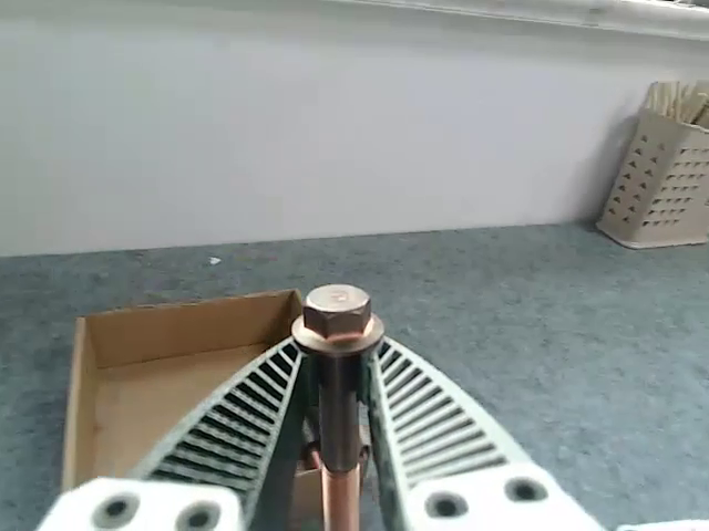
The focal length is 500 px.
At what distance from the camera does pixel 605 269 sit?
582mm

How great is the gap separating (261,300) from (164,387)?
92 mm

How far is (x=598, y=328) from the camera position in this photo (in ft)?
1.590

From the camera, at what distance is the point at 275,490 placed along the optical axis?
0.285ft

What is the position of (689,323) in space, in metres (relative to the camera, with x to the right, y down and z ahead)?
(0.341, 0.058, 0.510)

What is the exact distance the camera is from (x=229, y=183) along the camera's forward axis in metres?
0.491

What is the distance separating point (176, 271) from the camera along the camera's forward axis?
1.556ft

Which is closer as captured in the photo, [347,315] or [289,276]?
[347,315]

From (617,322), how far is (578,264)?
4.15 inches

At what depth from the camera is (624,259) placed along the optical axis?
60.9 centimetres

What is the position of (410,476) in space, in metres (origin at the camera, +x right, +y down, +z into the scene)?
(0.009, 0.033, 0.079)

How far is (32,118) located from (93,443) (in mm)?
268

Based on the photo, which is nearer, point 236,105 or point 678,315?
point 236,105

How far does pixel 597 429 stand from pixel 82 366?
0.360 meters

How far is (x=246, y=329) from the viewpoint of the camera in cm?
39.5

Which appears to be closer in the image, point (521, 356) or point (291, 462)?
point (291, 462)

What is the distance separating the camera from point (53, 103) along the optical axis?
15.95 inches
